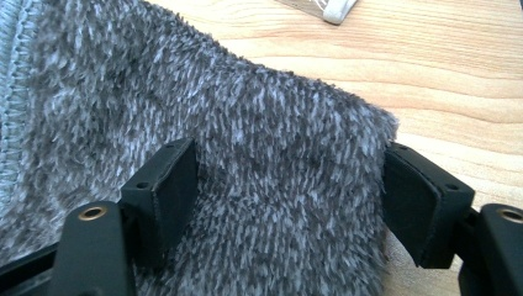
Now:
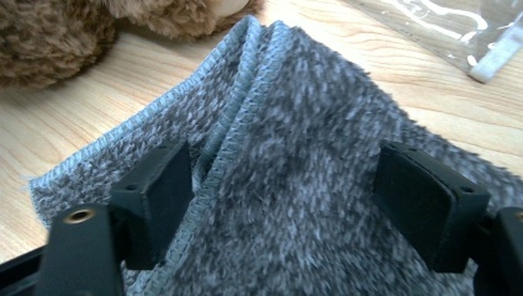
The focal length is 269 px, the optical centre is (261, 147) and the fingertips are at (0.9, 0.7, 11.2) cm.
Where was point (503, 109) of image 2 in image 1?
[356, 44]
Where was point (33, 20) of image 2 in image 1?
out of view
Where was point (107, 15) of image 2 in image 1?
out of view
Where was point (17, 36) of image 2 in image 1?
out of view
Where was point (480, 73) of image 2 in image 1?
[330, 14]
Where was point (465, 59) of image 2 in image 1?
[317, 5]
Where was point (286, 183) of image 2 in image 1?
[107, 141]
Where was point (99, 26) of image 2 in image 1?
out of view
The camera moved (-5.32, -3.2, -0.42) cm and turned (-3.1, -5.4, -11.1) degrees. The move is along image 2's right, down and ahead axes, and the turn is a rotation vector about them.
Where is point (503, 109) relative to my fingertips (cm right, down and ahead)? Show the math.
Same point in image 1: (356, 44)
Lens distortion: small
Without the rotation = (356, 44) rotated by (3.1, 5.4, 11.1) degrees = (409, 46)
Parallax in x = 409 - 503 = -94 px
Pixels from centre = 409 - 261 = 148 px
Depth = (focal length * move right - pixels from centre * move ahead) / parallax = (269 * (-5.32) - 148 * (-0.42)) / (-94) = (-1431.08 - (-62.16)) / (-94) = -1368.92 / (-94) = 14.6 cm
Right of the camera ~ 13.3 cm
Down from the camera ~ -2.1 cm
From the fingertips = (right, down, depth) - fingertips = (13.3, -2.1, 14.6) - (0.9, 0.7, 11.2) = (12.4, -2.8, 3.4) cm
If I closed now, would that point be between the fingertips? no
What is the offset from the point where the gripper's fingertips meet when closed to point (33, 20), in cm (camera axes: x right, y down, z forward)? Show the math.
Same point in image 1: out of view, so can't triangulate
Depth ~ 13.1 cm
Right of the camera ~ -11.2 cm
Down from the camera ~ -6.3 cm
From the fingertips = (right, down, depth) - fingertips = (-11.2, -6.3, 13.1) - (0.9, 0.7, 11.2) = (-12.1, -7.0, 1.9) cm
If I closed now, would that point be between the fingertips? no
